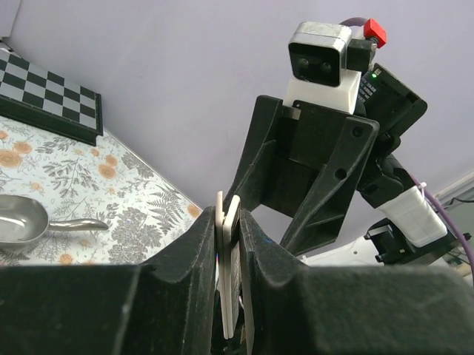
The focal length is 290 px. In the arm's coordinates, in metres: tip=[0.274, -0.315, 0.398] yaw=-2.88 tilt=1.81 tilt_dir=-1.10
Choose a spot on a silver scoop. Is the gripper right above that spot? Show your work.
Silver scoop: at (25, 222)
Where the gripper would land: below the picture
Gap right in the picture ≈ -0.113 m
Gap up in the picture ≈ 0.223 m
Picture right, in the arm's axes = (cos(yaw), sin(yaw)) = (cos(-2.88), sin(-2.88)) = (-0.966, -0.259)
Picture up, in the arm's axes = (-sin(yaw), cos(yaw)) = (0.259, -0.966)
Move = gap right × picture right + gap up × picture up = -0.113 × (-0.966, -0.259) + 0.223 × (0.259, -0.966) = (0.167, -0.186) m
New position = tip + move = (0.274, -0.315) + (0.167, -0.186) = (0.441, -0.501) m
Length of the move = √(0.167² + (-0.186)²) = 0.250 m
Lined up (within 0.02 m)? 0.250 ≥ 0.02, so no
